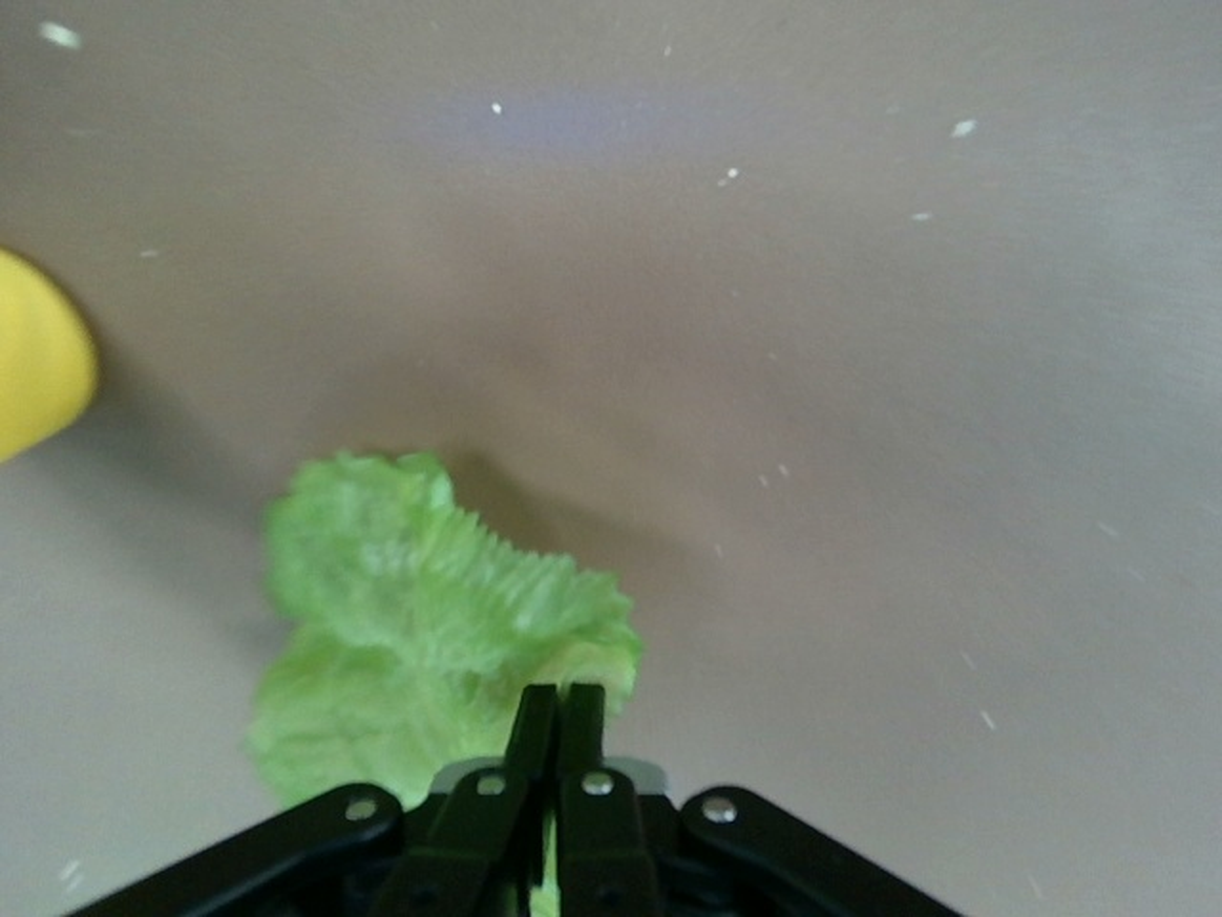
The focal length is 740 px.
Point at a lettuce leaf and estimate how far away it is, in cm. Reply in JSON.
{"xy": [430, 612], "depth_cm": 16.6}
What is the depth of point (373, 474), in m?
0.172
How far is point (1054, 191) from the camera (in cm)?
13.4
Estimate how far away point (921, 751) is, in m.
0.206
